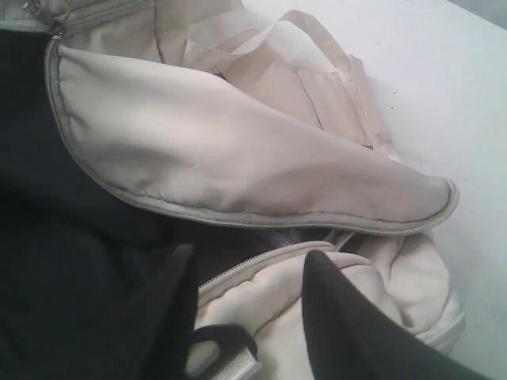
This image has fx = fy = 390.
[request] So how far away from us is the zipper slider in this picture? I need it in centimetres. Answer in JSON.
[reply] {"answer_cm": 32.9}
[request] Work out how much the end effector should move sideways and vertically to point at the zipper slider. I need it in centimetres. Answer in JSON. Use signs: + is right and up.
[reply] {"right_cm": -17.1, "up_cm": 7.9}
